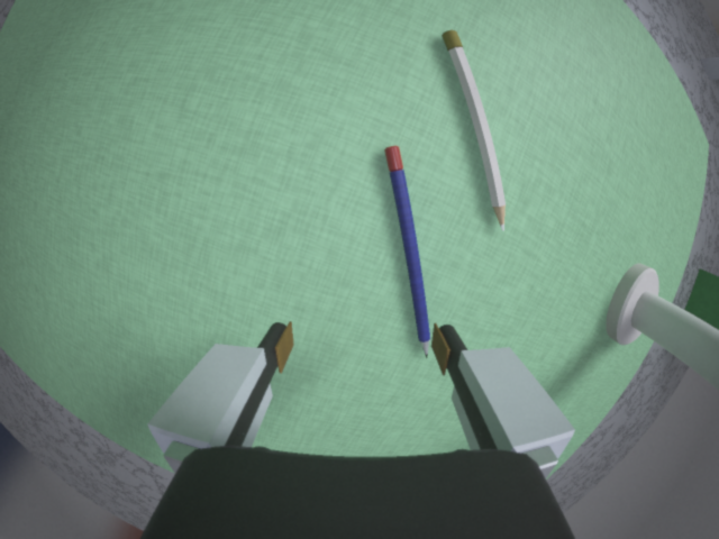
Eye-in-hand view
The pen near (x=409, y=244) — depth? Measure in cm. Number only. 15.9
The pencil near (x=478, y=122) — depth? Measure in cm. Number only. 13.9
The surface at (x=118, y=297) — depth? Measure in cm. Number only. 16.1
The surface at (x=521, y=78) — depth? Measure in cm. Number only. 13.7
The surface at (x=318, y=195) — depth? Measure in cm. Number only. 15.5
